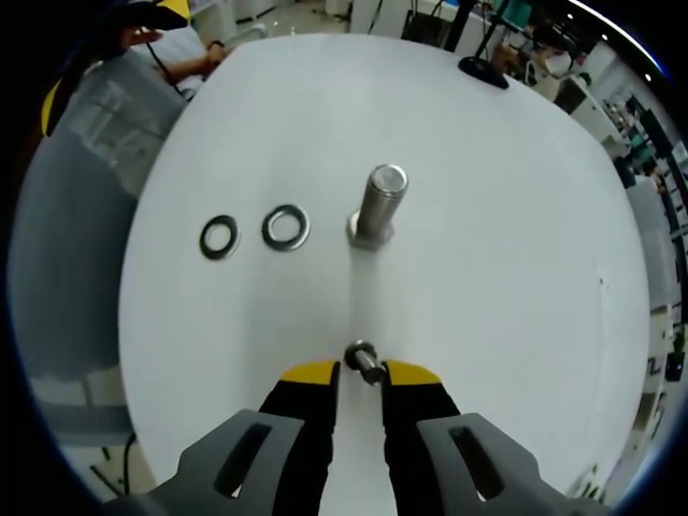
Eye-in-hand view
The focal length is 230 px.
What's the 3D distance pixel (410, 156) to pixel (463, 255)?
A: 98 millimeters
B: 156 millimeters
Answer:
A
What's the depth to pixel (410, 156)?
A: 111 millimeters
B: 300 millimeters
C: 183 millimeters
D: 491 millimeters
Answer:
C
What depth would a depth sensor at the camera report for pixel (210, 190)?
A: 162 millimeters
B: 19 millimeters
C: 39 millimeters
D: 79 millimeters
Answer:
A
Between pixel (441, 367) and pixel (210, 190), how far is it?
A: 1076 millimeters
B: 230 millimeters
C: 497 millimeters
Answer:
B
